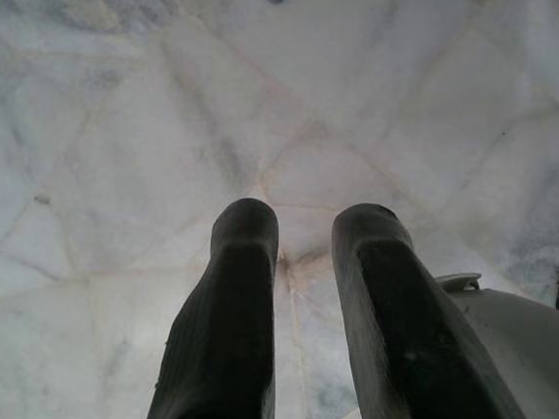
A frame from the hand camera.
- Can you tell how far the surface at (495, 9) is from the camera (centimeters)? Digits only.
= 58.3
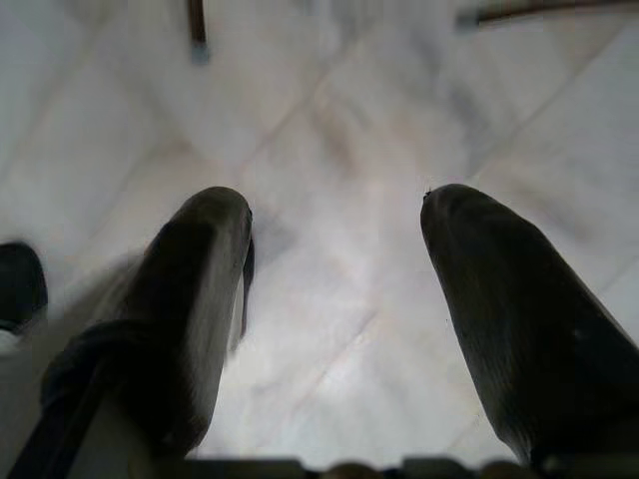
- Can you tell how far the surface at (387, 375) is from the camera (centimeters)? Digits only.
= 66.7
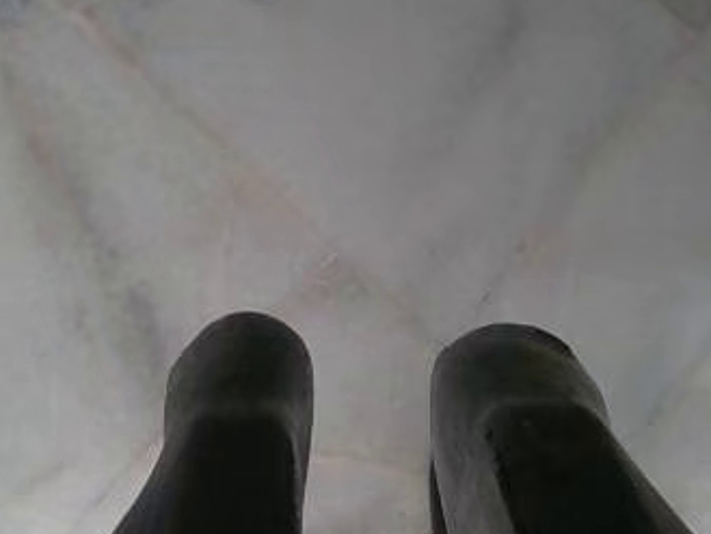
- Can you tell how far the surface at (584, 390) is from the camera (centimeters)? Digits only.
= 9.4
